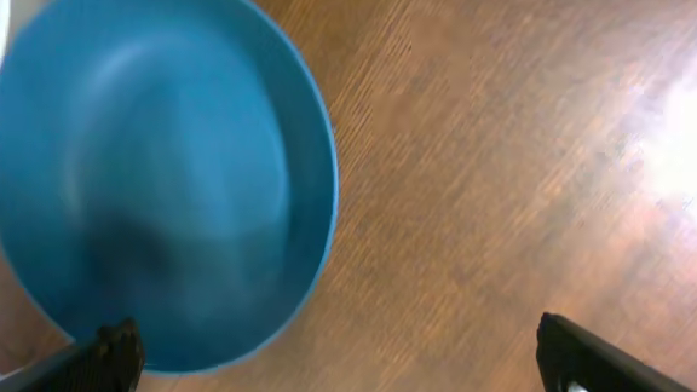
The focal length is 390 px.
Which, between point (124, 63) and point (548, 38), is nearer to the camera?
point (548, 38)

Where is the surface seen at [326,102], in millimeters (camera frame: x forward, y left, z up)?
(216, 12, 52)

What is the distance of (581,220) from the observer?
19.9cm

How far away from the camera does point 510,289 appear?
20.9 cm

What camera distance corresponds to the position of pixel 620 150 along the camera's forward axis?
0.192 m

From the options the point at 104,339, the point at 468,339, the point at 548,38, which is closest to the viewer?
the point at 104,339

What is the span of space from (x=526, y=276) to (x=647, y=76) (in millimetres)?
109

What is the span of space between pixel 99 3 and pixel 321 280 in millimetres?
188

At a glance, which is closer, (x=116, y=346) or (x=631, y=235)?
(x=116, y=346)

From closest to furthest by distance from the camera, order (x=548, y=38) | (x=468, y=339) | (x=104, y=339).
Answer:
(x=104, y=339) → (x=548, y=38) → (x=468, y=339)

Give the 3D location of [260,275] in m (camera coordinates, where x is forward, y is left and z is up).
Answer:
(0.222, 0.050, -0.045)

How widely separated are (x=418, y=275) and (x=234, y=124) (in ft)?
0.437

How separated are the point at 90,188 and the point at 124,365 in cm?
18.6

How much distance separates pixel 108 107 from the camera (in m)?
0.227

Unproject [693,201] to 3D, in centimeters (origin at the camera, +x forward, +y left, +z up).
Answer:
(18.9, -16.1, -0.3)

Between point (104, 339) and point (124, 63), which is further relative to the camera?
point (124, 63)

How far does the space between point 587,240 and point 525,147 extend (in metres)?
0.055

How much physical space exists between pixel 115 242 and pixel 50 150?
6.5 cm

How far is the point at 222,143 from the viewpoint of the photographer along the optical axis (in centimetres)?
22.4

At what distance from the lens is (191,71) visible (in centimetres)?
22.0

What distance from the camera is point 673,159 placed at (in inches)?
7.42

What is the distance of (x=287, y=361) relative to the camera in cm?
23.7

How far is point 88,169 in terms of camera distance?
23.0 cm
